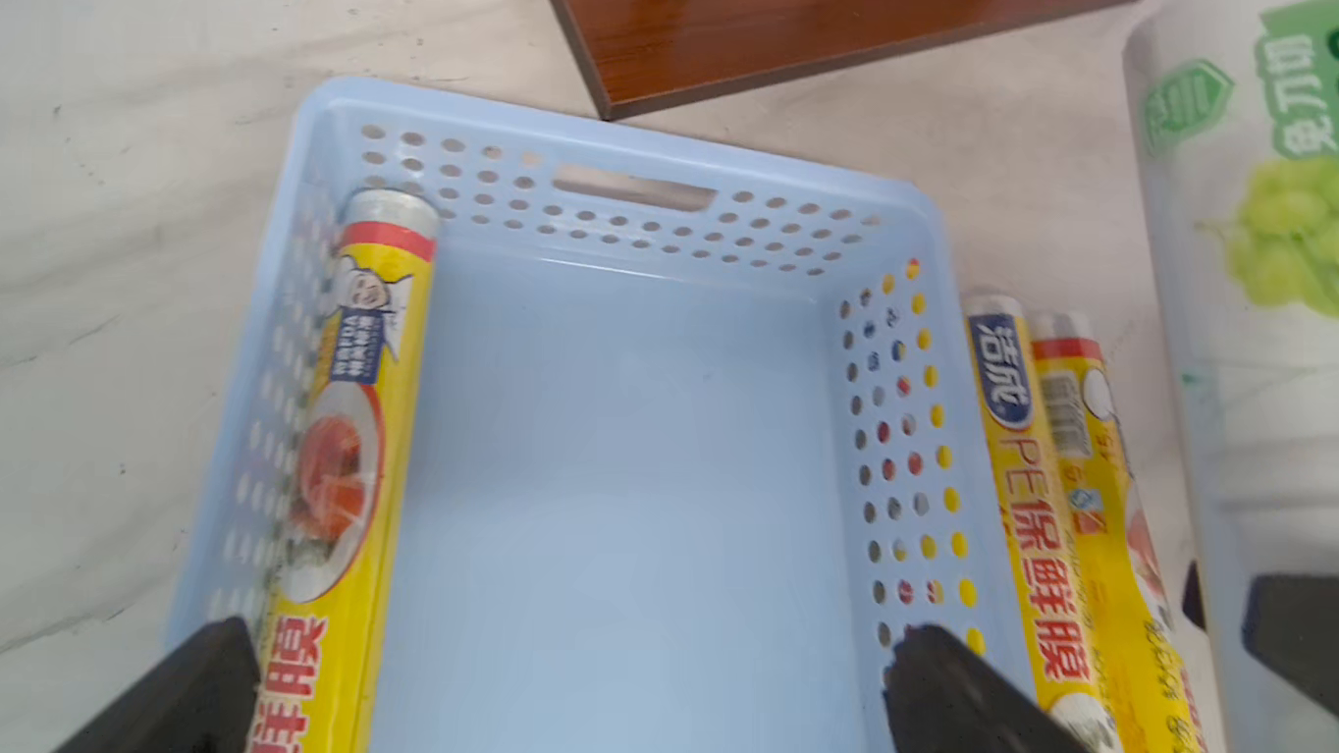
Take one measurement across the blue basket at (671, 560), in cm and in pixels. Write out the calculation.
Real size ≈ 27.1 cm
Edges: (215, 454), (1016, 603)
Size in the image = √((1016 − 215)² + (603 − 454)²) = 815 px
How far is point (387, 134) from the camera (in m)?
0.24
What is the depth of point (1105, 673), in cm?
27.1
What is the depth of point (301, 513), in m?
0.22
